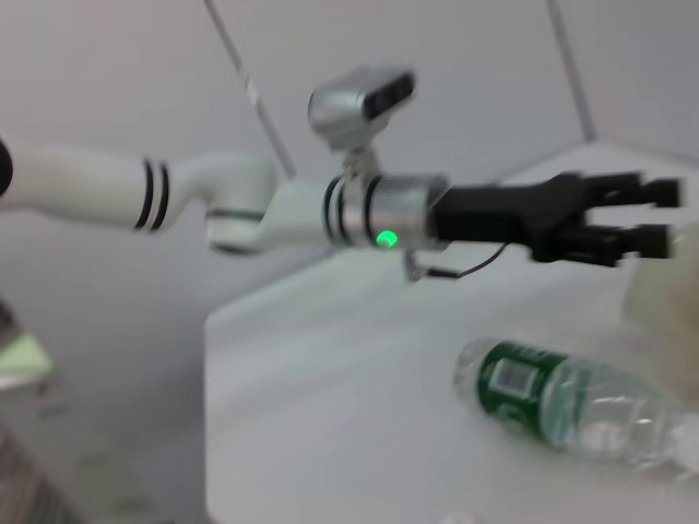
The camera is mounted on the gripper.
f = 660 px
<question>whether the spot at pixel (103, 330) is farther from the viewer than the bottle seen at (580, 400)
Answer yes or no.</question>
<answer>Yes</answer>
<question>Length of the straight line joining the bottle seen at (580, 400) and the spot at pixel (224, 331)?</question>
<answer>51.8 cm</answer>
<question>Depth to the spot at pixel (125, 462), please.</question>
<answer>97.9 cm</answer>
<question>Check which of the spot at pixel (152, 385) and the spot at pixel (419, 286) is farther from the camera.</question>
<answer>The spot at pixel (152, 385)</answer>
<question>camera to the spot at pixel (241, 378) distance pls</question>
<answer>70.5 cm</answer>
